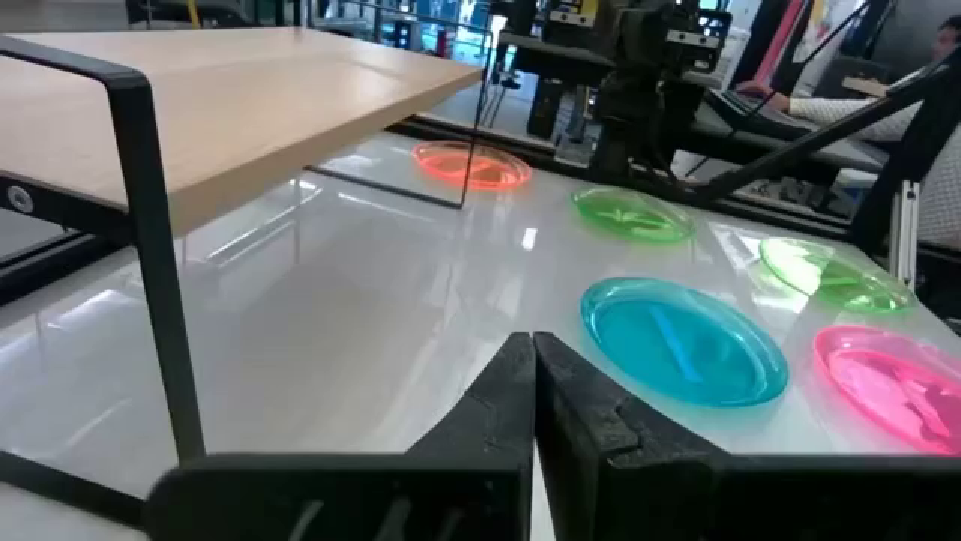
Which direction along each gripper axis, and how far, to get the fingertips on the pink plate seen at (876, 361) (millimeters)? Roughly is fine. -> right by 322 mm, down by 153 mm, forward by 264 mm
